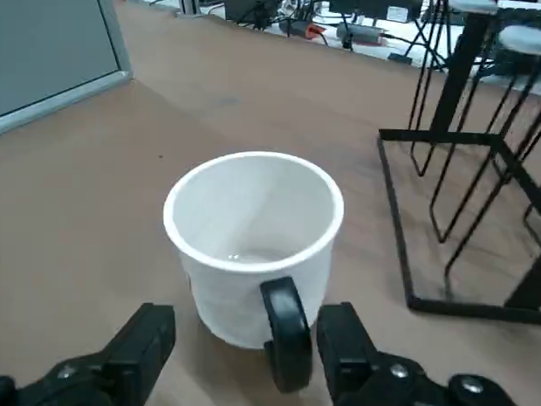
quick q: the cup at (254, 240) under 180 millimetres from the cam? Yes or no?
no
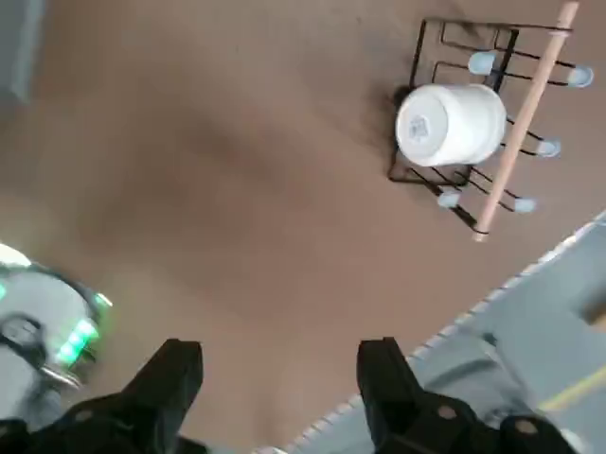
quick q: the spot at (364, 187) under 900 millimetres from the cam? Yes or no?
yes
